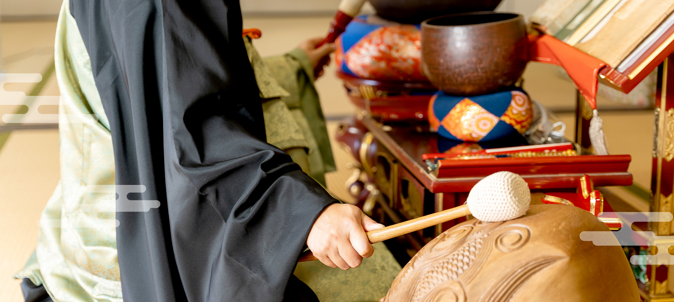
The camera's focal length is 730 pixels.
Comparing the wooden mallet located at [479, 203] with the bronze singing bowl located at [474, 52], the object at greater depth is the bronze singing bowl.
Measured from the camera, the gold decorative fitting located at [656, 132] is 126 centimeters away.
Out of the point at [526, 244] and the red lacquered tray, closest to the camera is the point at [526, 244].
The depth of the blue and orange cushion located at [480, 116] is 136 centimeters.
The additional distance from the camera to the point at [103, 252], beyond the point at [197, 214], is 21 centimeters.
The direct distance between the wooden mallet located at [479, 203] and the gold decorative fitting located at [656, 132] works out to 50 centimeters.
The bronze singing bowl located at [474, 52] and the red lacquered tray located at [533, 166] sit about 25 centimeters from each other.
